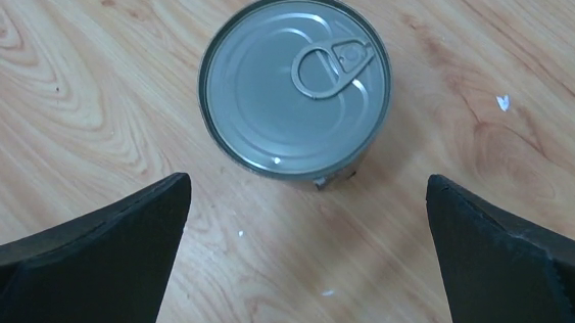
the green can side-to-side offset (centimeters; count right as positive): -0.4
TCP to the green can along tool axis (centimeters): 3.3
